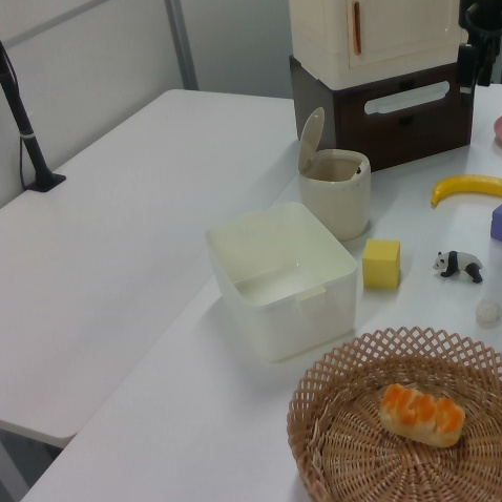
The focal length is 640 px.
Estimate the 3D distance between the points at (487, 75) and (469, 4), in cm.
15.7
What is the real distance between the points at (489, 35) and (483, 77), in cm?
8.9
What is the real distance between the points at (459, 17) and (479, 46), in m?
0.055
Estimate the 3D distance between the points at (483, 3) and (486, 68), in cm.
15.1
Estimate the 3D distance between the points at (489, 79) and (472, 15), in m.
0.151
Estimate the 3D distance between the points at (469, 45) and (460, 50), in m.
0.017
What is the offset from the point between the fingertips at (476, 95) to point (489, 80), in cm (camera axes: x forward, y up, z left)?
2.0, 3.0, -2.7
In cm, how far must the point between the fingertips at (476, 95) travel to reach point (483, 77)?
4.5
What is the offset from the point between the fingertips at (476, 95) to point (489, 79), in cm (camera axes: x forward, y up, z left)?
1.9, 3.1, -2.7
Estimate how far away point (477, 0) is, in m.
0.955
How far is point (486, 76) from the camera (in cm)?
107.7
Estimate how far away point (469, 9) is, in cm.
94.9
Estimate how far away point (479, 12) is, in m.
0.944
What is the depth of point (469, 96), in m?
1.004
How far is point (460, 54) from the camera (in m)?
0.959
